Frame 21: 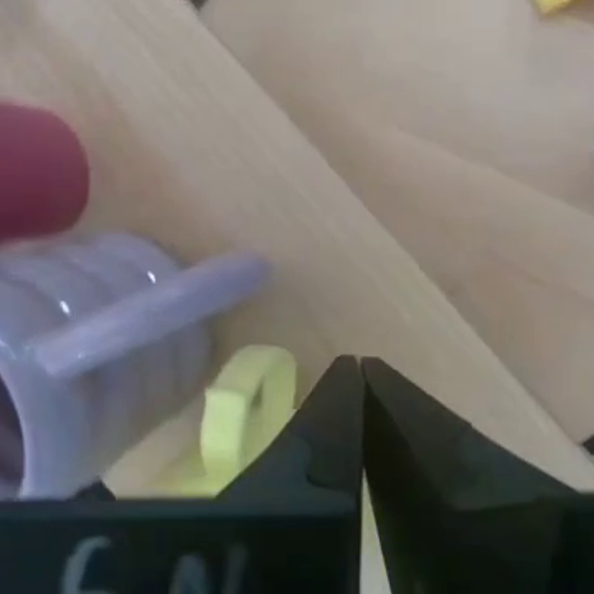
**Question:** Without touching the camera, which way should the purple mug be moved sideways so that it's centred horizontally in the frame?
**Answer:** right

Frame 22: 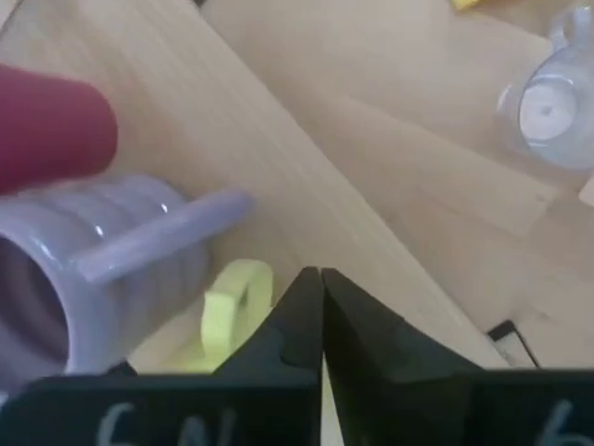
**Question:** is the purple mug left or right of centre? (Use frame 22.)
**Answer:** left

